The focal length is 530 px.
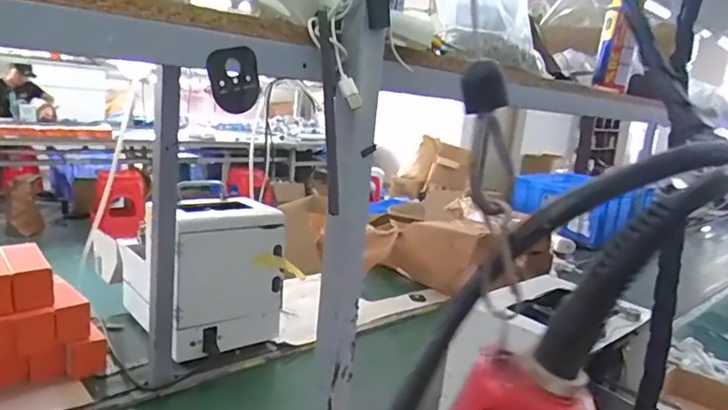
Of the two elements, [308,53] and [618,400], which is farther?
[618,400]

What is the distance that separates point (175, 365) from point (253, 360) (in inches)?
5.85

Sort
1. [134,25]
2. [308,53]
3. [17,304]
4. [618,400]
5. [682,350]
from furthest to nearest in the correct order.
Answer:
[682,350] > [17,304] > [618,400] > [308,53] > [134,25]

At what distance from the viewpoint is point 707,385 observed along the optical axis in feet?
3.358

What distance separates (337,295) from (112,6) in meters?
0.321

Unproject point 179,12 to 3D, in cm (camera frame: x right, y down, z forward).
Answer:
(-13.6, -14.2, 38.9)

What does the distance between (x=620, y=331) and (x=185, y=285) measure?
70.2 centimetres

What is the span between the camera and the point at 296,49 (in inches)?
18.41

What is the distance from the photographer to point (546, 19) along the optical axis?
132.0 cm

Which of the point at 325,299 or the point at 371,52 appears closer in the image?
the point at 371,52

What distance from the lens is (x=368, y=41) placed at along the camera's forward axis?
476 mm

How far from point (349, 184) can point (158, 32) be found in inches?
8.73

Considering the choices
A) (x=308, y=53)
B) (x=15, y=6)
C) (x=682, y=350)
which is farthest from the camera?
(x=682, y=350)

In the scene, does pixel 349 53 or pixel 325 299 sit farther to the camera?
pixel 325 299

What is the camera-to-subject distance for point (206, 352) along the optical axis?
0.984m

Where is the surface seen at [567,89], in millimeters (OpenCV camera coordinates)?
(332, -188, 858)

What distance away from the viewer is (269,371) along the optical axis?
3.331 feet

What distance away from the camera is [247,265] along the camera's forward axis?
100.8 centimetres

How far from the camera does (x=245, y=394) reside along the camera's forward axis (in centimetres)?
94.3

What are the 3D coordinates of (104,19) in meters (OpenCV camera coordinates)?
(-0.178, -0.127, 0.361)

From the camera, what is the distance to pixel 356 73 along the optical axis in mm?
477

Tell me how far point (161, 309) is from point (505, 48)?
0.669 m

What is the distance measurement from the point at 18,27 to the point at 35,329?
682mm
